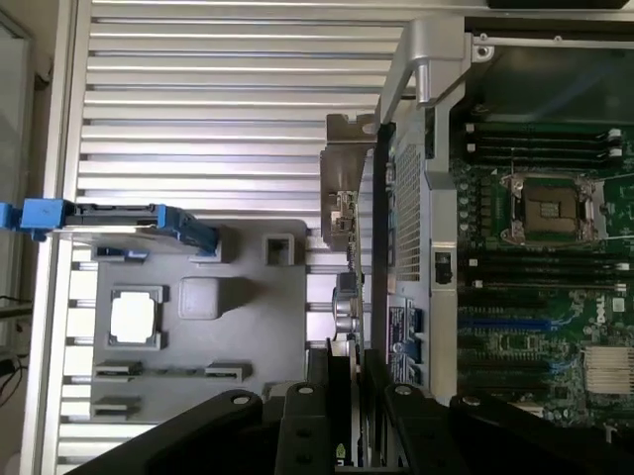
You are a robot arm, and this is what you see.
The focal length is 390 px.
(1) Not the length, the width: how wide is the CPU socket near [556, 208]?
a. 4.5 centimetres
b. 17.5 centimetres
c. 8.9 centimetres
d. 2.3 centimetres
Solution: c.
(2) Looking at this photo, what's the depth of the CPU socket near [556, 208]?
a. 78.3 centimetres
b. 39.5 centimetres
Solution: b.
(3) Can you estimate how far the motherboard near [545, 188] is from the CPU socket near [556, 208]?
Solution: 2.3 centimetres.
